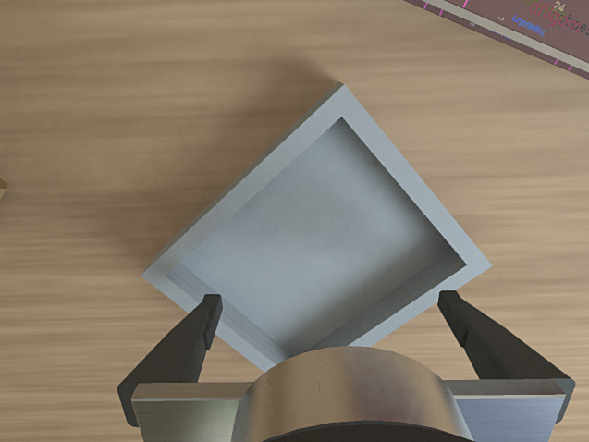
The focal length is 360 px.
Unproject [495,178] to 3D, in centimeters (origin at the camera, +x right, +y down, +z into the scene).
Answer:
(8.8, -1.8, 15.9)

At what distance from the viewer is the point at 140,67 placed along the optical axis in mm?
141

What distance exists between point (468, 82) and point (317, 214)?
0.264 ft

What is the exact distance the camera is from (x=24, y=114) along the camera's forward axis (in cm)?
14.9

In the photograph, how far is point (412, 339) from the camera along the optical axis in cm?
19.6

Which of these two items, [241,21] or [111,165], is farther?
[111,165]

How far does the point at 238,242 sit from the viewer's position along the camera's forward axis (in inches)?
6.64

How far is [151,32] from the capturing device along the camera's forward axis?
0.136m

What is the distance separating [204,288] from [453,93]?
13.9cm

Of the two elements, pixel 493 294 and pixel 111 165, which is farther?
pixel 493 294

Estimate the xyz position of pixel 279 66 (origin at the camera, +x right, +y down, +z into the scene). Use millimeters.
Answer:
(-6, -60, 141)

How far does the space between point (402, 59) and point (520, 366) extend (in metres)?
0.113

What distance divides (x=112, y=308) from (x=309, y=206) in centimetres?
11.7

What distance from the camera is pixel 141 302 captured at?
187 millimetres

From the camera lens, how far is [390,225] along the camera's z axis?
0.540 ft

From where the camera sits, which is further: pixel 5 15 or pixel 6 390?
pixel 6 390

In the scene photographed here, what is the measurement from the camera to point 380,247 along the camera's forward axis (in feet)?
0.555
